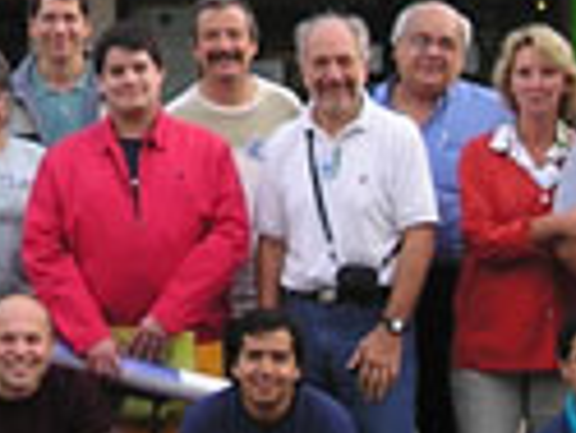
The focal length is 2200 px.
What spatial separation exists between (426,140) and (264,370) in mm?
1113

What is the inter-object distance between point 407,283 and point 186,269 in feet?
1.84

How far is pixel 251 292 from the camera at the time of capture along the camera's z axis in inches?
233

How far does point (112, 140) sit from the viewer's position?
567 centimetres

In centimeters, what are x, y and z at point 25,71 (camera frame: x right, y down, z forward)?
(-80, -44, 670)

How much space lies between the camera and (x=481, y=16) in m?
19.5

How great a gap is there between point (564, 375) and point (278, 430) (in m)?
0.70

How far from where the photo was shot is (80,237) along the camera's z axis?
5.63 m

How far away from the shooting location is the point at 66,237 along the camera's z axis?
18.5 feet

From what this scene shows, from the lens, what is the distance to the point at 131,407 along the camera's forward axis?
227 inches

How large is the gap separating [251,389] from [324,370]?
0.47 metres

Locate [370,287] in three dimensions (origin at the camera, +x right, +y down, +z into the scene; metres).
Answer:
(0.21, 0.18, 5.73)

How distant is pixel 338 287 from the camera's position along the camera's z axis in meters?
5.74

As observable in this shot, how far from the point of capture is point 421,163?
5701 mm

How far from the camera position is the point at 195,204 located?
563 centimetres

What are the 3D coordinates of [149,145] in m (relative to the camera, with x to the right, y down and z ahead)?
(-0.36, -0.18, 5.67)

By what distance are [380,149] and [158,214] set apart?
0.59m
